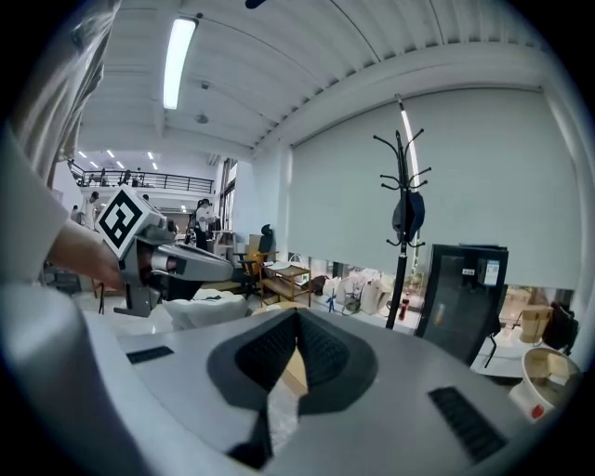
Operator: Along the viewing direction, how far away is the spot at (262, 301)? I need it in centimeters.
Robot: 178.4 centimeters.
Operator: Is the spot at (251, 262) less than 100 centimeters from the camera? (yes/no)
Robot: No.
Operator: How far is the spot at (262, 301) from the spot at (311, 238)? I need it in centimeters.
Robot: 109.7 centimeters.
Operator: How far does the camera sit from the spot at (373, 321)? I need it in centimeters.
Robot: 105.6 centimeters.
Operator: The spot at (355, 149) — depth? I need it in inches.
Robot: 55.3 inches.
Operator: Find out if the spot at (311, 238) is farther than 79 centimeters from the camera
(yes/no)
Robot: Yes.
